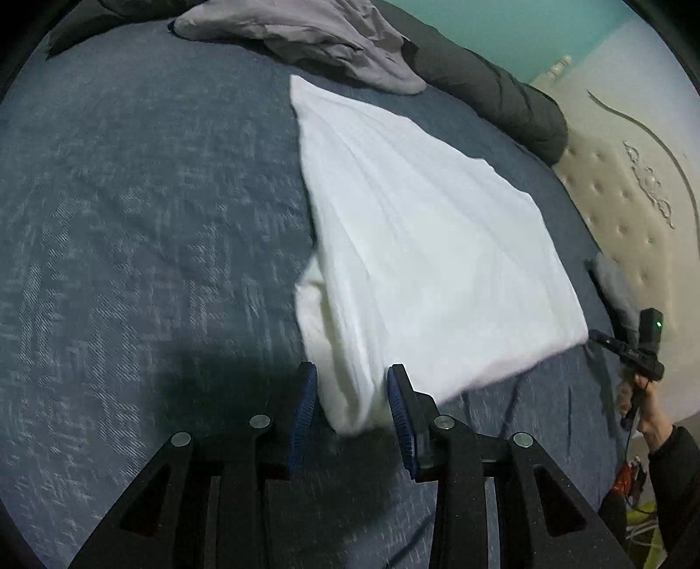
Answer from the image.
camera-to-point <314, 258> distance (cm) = 15.6
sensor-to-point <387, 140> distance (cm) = 23.8
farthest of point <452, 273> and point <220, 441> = point <452, 273>
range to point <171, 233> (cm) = 11.9
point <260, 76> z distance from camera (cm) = 21.9
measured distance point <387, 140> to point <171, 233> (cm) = 21.8
